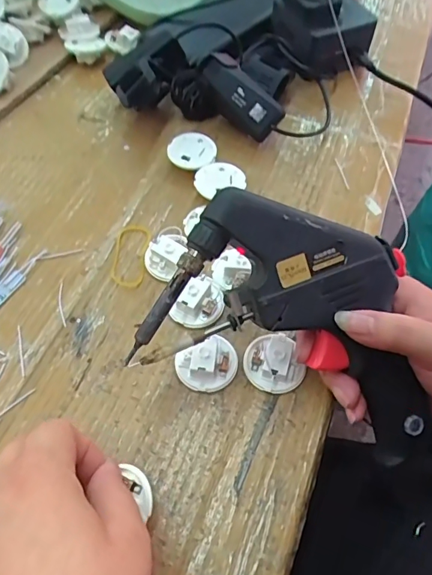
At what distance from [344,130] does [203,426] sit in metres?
0.285

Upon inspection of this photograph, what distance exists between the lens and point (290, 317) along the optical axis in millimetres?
240

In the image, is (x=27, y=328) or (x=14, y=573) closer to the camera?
(x=14, y=573)

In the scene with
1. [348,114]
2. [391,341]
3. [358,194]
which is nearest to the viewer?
[391,341]

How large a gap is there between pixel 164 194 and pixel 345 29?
24.0cm

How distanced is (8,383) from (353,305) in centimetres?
21.1

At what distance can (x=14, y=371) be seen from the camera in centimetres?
28.8

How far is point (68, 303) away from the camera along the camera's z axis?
31.4 centimetres

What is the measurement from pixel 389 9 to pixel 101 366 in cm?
50.0

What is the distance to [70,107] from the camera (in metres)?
0.420

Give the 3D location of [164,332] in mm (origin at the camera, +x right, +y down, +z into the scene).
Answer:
(-34, 30, 304)

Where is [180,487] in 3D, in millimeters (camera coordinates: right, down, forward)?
(-19, 111, 255)

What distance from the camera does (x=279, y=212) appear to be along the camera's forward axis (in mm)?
233

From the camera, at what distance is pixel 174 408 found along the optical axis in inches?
10.97

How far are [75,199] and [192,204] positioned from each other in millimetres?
94

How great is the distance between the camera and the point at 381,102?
435 millimetres

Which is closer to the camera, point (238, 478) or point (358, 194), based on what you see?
point (238, 478)

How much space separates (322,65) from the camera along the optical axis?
42.9 centimetres

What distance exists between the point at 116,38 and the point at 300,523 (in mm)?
443

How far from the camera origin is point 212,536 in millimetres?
243

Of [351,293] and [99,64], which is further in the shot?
[99,64]

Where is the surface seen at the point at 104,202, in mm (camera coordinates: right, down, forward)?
(-89, -68, 364)

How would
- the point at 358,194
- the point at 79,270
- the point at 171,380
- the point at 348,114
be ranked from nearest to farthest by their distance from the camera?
the point at 171,380
the point at 79,270
the point at 358,194
the point at 348,114
